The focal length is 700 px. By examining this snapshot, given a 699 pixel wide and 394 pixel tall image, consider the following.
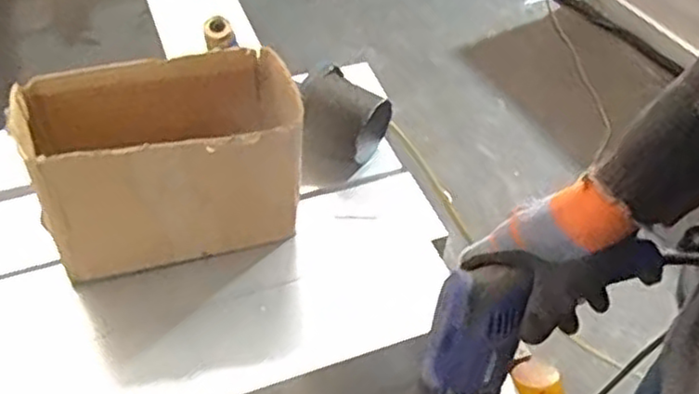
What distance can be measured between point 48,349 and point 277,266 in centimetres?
24.3

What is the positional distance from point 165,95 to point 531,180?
1324 millimetres

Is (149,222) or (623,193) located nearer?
(623,193)

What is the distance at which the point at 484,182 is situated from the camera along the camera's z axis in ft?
5.989

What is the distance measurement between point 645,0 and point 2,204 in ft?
6.315

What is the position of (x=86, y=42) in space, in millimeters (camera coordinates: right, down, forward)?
(-835, -491, 2202)

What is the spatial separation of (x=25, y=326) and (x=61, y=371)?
57mm

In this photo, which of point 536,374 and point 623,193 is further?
point 536,374

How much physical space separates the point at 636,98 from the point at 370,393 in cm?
171.9

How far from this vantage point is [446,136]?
200.7cm

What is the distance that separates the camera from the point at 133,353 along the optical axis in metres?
0.632

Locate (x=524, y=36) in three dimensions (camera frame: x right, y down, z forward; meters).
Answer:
(0.577, -0.527, 2.314)

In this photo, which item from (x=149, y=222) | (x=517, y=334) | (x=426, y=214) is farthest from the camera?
(x=426, y=214)

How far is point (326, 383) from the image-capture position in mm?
650

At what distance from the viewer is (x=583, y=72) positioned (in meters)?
2.223

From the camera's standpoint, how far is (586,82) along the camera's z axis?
7.207ft

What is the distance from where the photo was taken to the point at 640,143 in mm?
495

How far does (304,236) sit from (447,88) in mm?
1528

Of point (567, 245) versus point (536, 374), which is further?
point (536, 374)

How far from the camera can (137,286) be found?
0.680 meters

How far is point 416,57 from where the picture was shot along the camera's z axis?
227.0 cm

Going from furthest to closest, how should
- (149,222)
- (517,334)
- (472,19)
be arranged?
(472,19) → (149,222) → (517,334)

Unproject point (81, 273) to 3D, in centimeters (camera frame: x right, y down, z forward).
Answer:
(-25.4, 7.2, 65.9)
